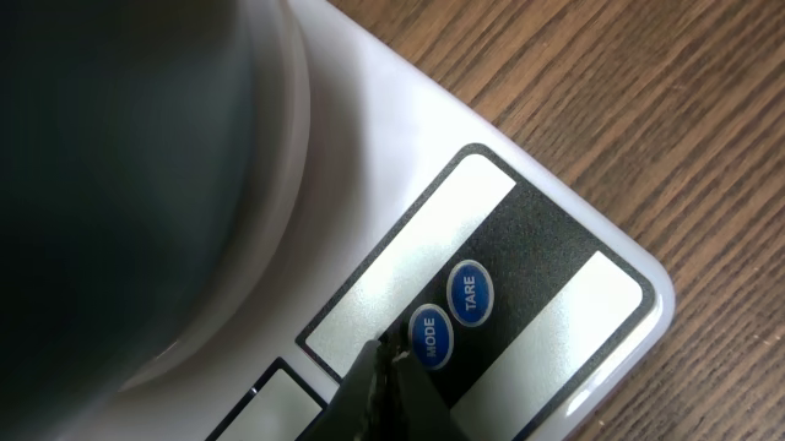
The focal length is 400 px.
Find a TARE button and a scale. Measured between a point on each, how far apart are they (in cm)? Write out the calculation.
TARE button: at (470, 286), depth ≈ 9.5 cm
Scale: at (432, 203), depth ≈ 9.7 cm
Gap in the image plane ≈ 2.2 cm
Depth gap = 9.7 - 9.5 = 0.2 cm
Straight-line distance = sqrt(gap in the image plane^2 + depth gap^2) = sqrt(2.2^2 + 0.2^2) = 2.2 cm
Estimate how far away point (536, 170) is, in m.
0.094
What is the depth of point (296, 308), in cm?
10.2
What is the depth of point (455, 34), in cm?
12.4
